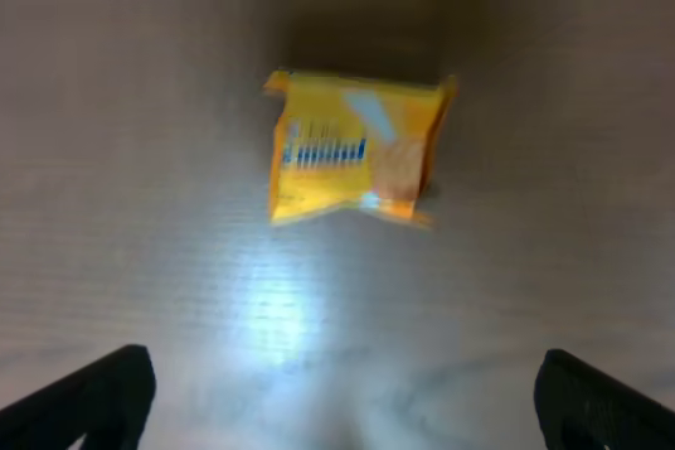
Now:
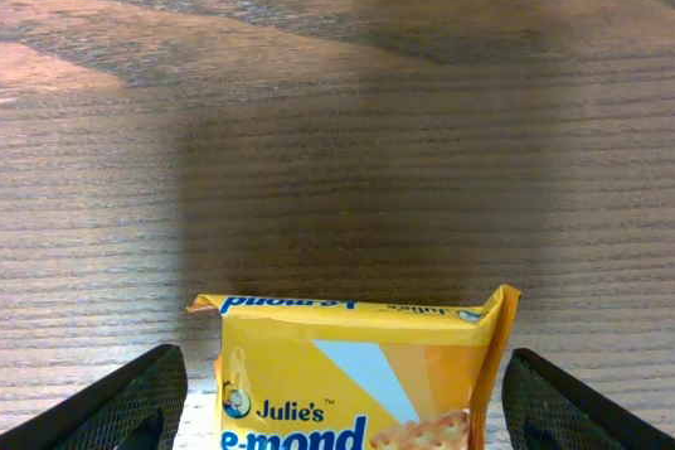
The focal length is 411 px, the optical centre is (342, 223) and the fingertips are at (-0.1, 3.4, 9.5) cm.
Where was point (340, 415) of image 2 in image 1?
[352, 136]
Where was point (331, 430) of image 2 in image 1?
[346, 143]
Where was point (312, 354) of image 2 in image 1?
[340, 101]
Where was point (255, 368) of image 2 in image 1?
[306, 107]
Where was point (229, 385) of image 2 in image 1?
[292, 117]
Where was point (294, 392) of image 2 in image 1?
[327, 121]
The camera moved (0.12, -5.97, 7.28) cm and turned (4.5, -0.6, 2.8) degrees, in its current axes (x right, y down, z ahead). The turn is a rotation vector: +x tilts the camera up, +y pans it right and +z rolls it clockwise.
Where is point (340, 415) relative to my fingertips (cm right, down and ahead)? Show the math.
In image 1: (352, 136)
Lens distortion: small
With the camera's turn undone = (352, 136) rotated by (-4.5, 0.6, -2.8) degrees = (353, 169)
Parallax in y = 169 − 415 = -246 px
Pixels from centre = 169 − 223 = -54 px
Depth = (focal length × move down − pixels from centre × move ahead) ÷ parallax = (411 × (-5.97) − (-54) × 7.28) ÷ (-246) = (-2453.67 − (-393.12)) ÷ (-246) = -2060.55 ÷ (-246) = 8.4 cm
Right of the camera = (x − centre x) × depth ÷ focal length = (340 − 342) × 8.4 ÷ 411 = 0.0 cm
Down from the camera = (y − centre y) × depth ÷ focal length = (415 − 223) × 8.4 ÷ 411 = 3.9 cm
From the fingertips = (right, down, depth) − fingertips = (0.0, 3.9, 8.4) − (-0.1, 3.4, 9.5) = (0.1, 0.5, -1.1) cm
Between the fingers? yes
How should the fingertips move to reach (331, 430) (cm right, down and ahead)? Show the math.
In image 1: (346, 143)
Lens distortion: small
With the camera's turn undone = (346, 143) rotated by (-4.5, 0.6, -2.8) degrees = (347, 176)
Parallax in y = 176 − 430 = -254 px
Pixels from centre = 176 − 223 = -47 px
Depth = (focal length × move down − pixels from centre × move ahead) ÷ parallax = (411 × (-5.97) − (-47) × 7.28) ÷ (-254) = (-2453.67 − (-342.16)) ÷ (-254) = -2111.51 ÷ (-254) = 8.3 cm
Right of the camera = (x − centre x) × depth ÷ focal length = (331 − 342) × 8.3 ÷ 411 = -0.2 cm
Down from the camera = (y − centre y) × depth ÷ focal length = (430 − 223) × 8.3 ÷ 411 = 4.2 cm
From the fingertips = (right, down, depth) − fingertips = (-0.2, 4.2, 8.3) − (-0.1, 3.4, 9.5) = (-0.1, 0.8, -1.2) cm
Between the fingers? yes
